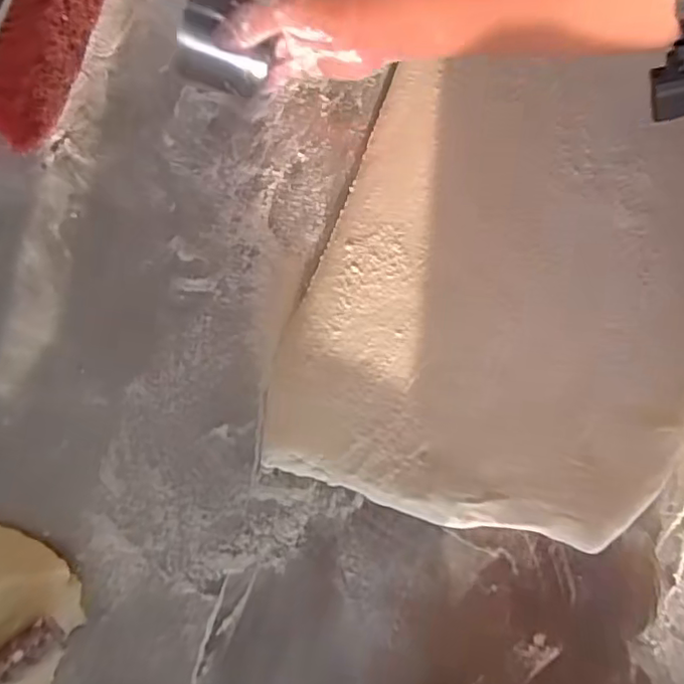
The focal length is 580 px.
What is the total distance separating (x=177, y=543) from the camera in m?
0.465

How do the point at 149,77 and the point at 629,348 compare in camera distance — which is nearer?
the point at 629,348

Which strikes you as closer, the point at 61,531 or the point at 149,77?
the point at 61,531

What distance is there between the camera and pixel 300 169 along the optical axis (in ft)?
1.733

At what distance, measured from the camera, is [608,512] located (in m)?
0.456

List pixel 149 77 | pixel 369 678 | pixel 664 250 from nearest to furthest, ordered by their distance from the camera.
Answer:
1. pixel 369 678
2. pixel 664 250
3. pixel 149 77

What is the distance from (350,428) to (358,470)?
0.033 m

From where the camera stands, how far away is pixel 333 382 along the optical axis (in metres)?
0.469

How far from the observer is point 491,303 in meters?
0.486

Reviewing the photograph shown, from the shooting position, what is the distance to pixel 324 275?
489 mm

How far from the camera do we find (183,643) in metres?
0.455

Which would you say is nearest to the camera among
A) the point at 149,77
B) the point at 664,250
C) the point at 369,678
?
the point at 369,678

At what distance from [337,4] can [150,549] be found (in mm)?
437

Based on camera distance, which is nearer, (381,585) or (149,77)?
(381,585)

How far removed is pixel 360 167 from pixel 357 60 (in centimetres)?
8.9

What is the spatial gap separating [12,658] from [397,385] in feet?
1.124

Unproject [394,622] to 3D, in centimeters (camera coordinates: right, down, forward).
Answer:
(4.1, 21.9, 45.3)

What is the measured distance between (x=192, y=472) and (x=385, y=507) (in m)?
0.161

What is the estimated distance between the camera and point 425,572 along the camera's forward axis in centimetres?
46.1

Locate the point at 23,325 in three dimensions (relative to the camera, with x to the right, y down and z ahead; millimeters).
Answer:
(-280, -14, 503)

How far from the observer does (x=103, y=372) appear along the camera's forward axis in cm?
49.3

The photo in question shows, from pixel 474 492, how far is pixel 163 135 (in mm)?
421

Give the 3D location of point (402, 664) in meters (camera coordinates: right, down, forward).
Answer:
(0.046, 0.247, 0.446)
